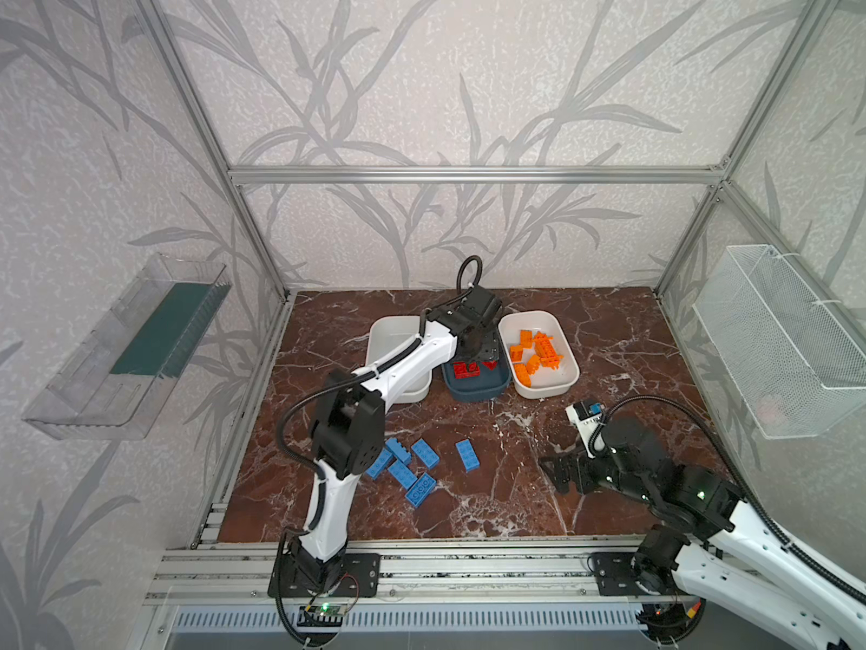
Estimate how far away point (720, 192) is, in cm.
97.2
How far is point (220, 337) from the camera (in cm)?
97.1
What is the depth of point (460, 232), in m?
1.119
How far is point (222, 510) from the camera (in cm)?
84.6
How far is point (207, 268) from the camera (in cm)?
88.4
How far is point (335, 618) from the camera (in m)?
0.734
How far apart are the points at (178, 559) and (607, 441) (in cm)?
84.5
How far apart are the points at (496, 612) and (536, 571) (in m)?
0.105
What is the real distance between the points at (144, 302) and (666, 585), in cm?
102.8
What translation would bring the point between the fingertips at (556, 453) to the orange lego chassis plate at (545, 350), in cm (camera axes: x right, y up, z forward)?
4.5, 17.6, 28.4
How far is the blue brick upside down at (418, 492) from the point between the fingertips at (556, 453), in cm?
30.0
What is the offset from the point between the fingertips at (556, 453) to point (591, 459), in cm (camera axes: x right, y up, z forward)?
3.4, 2.1, -9.6
